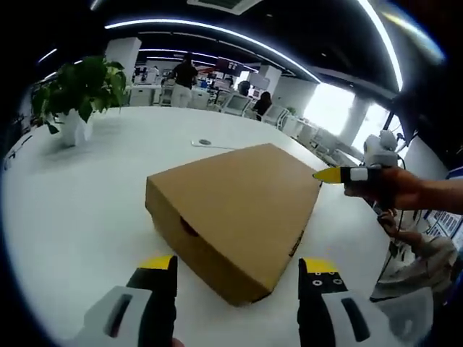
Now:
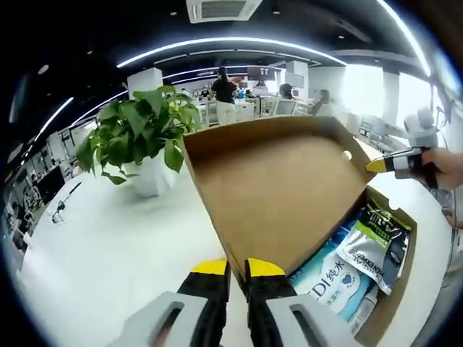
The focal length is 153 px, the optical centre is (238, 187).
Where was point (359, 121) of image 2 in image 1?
[314, 134]
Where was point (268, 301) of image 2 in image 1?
on the gripper
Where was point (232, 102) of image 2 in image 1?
[190, 87]
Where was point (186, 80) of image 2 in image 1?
[160, 58]
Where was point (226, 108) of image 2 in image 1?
[182, 92]
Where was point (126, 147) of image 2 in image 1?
[61, 97]
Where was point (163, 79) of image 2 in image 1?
[140, 51]
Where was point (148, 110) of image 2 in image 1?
[82, 71]
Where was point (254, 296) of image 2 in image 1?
on the gripper
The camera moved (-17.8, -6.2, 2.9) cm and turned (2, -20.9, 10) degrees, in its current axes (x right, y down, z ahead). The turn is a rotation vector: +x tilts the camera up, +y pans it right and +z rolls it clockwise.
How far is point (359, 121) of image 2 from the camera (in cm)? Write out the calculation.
Same point in image 1: (314, 134)
Lens distortion: too large to triangulate
Estimated depth: about 279.8 cm
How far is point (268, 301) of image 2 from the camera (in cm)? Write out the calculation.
Same point in image 1: it moves with the camera, so can't triangulate
Estimated depth: about 5.5 cm
